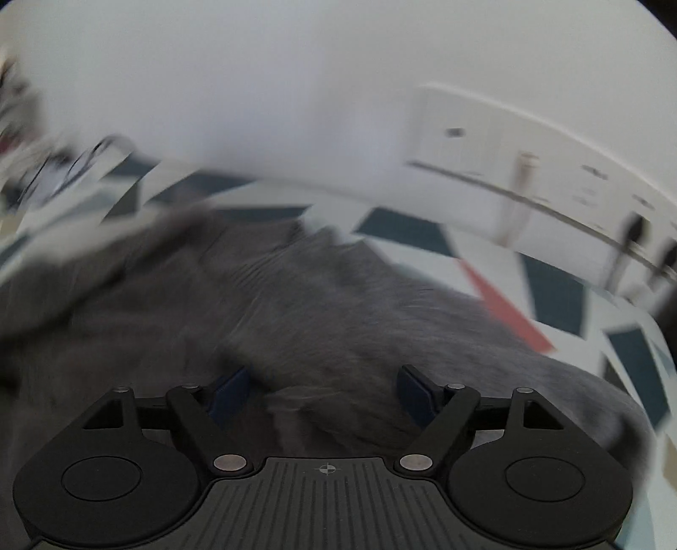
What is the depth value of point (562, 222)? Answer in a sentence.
The depth of point (562, 222) is 28.6 cm.
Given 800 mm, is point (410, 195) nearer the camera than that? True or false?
true
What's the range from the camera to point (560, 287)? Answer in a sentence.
Point (560, 287) has a depth from the camera of 27.4 cm.
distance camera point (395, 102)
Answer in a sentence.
From where the picture was taken, point (395, 102) is about 29.6 cm away.
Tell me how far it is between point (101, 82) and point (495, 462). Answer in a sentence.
The straight-line distance between point (101, 82) and point (495, 462) is 73.5 cm.
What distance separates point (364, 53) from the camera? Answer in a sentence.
Point (364, 53) lies at roughly 27.3 cm from the camera.
